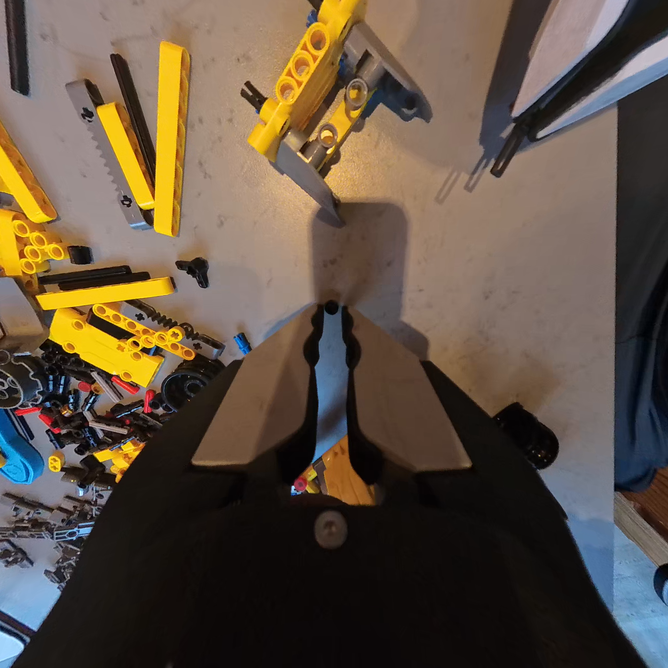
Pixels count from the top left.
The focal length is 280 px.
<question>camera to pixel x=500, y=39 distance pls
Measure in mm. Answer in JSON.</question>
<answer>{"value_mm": 109}</answer>
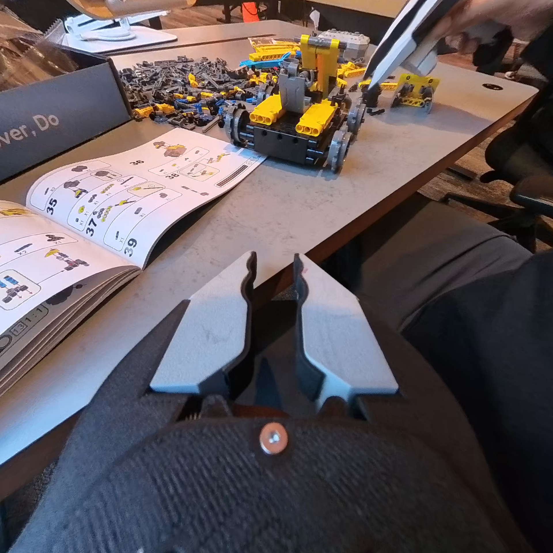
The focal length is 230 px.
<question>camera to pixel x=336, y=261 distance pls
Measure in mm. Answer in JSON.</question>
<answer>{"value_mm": 315}</answer>
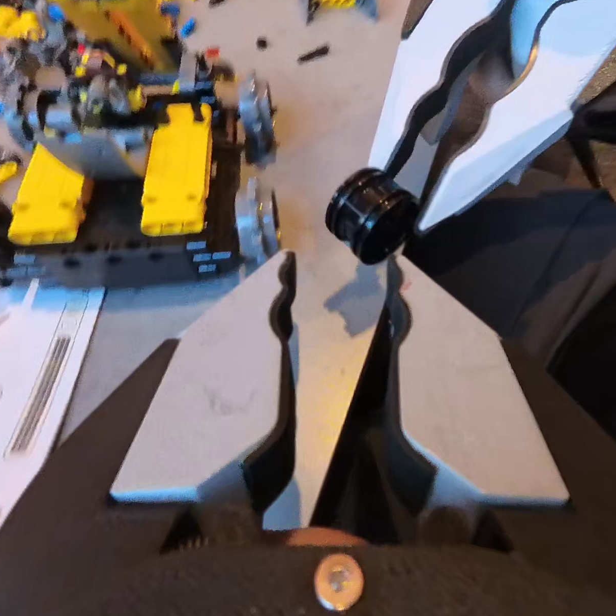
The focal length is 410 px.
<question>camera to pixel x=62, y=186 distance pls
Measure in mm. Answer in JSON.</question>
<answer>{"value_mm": 173}</answer>
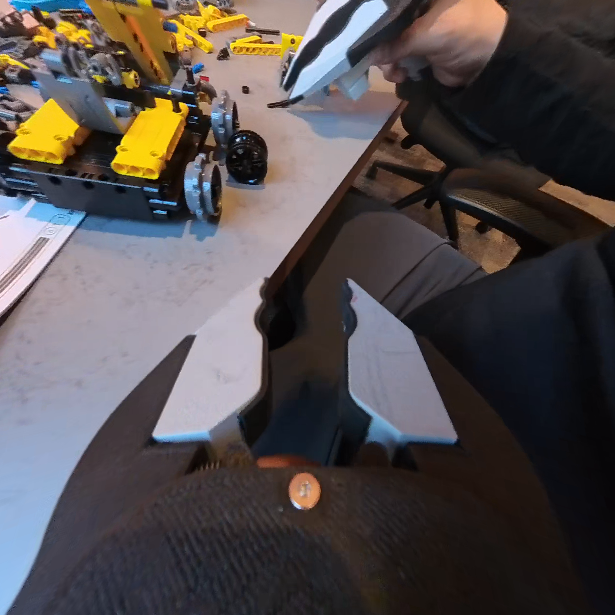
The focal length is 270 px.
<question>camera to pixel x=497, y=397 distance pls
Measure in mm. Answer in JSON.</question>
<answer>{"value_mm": 131}</answer>
